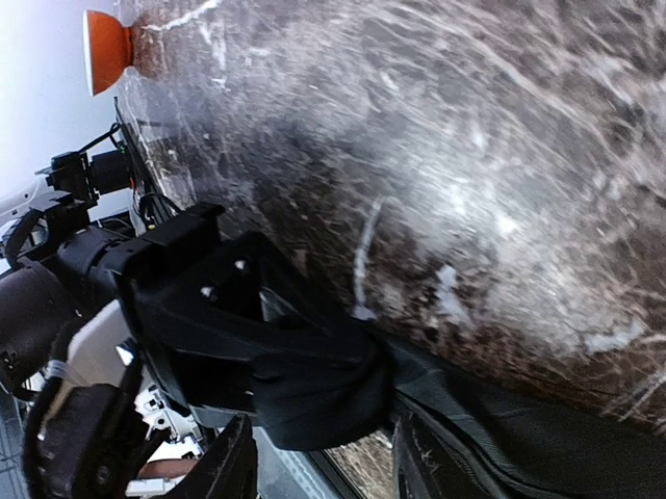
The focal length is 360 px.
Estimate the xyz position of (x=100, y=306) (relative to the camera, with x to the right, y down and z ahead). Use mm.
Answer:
(-119, 30, 163)

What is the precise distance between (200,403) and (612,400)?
6.04 inches

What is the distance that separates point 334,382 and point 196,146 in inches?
7.51

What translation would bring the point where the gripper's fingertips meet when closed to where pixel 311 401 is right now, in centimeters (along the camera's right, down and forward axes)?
(-0.5, 0.2, 2.5)

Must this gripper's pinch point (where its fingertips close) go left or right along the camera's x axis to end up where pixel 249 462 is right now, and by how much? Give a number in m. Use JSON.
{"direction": "left", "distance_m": 0.021}

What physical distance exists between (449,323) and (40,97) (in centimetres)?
74.5

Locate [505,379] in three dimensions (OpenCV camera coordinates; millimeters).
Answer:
(52, 37, 88)

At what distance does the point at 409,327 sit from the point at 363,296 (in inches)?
0.89

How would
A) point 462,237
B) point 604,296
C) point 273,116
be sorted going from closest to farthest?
point 604,296, point 462,237, point 273,116

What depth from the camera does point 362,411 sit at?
0.397 ft

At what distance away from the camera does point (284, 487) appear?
35.4 cm

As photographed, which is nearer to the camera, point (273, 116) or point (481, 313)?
point (481, 313)

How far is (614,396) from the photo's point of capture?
6.1cm

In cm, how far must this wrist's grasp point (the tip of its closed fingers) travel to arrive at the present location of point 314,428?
3.1

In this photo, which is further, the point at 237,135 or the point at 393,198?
the point at 237,135

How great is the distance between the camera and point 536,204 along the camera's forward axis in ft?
0.226

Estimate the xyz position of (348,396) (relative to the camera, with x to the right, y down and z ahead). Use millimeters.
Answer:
(9, 52, 119)

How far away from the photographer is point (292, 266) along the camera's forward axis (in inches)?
6.05

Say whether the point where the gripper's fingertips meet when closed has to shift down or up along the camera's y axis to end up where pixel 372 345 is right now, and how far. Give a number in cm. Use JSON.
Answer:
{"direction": "up", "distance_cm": 1.8}

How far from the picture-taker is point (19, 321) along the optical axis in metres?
0.133

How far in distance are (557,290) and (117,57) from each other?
47.5 cm

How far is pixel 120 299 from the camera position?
0.129 metres

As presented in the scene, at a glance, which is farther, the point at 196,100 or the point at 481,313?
the point at 196,100

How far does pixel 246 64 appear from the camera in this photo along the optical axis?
5.82 inches

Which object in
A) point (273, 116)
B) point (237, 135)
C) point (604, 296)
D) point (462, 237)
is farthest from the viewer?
point (237, 135)

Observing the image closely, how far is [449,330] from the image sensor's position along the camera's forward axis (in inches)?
4.00

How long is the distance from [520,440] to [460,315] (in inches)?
1.70
